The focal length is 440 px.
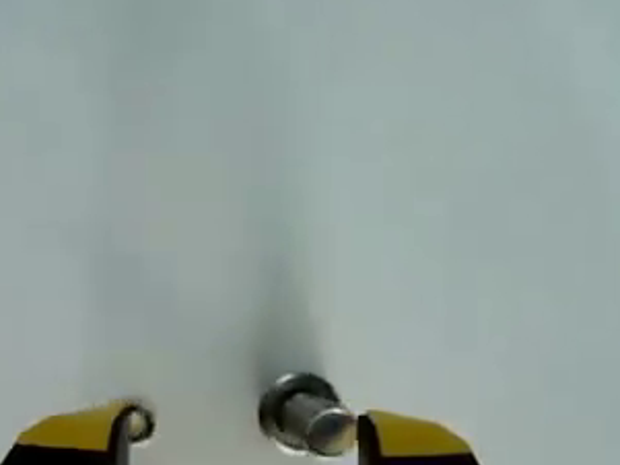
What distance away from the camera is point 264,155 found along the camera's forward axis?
0.723ft

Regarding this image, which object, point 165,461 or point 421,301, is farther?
point 421,301

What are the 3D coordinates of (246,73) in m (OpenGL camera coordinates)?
(-0.034, 0.090, -0.233)

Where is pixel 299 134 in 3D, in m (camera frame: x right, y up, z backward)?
(-0.005, 0.052, -0.228)

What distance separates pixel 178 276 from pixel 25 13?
20.8 centimetres

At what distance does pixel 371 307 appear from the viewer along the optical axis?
8.26 inches

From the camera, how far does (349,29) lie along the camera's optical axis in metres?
0.259

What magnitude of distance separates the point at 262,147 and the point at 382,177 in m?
0.065

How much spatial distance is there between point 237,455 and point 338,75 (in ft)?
0.688

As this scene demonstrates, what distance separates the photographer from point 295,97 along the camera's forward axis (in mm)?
235

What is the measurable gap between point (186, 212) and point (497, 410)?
0.194 metres

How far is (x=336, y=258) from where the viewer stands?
0.699 ft

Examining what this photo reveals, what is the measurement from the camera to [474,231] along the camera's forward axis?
23.5 centimetres

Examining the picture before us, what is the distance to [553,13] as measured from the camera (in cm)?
32.8

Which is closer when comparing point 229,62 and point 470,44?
point 229,62

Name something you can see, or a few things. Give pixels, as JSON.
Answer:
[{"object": "upright large bolt", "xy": [301, 416]}]

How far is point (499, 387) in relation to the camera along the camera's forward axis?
0.213 meters

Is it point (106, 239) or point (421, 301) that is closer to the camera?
point (106, 239)
